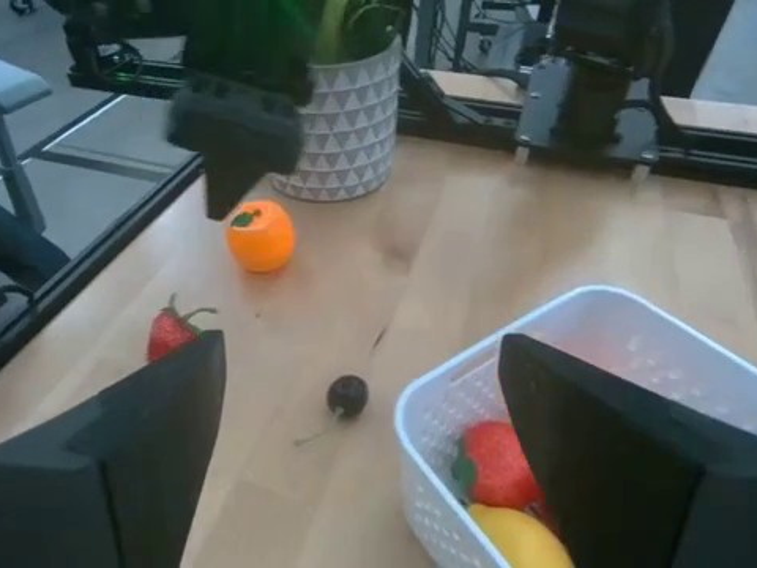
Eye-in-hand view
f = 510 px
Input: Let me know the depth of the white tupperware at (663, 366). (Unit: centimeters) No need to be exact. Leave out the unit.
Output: 25
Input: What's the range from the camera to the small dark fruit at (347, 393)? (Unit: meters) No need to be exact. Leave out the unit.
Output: 0.30
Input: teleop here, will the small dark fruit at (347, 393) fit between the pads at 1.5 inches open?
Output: yes
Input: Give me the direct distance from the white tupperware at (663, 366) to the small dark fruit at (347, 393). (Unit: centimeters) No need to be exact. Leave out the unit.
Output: 16
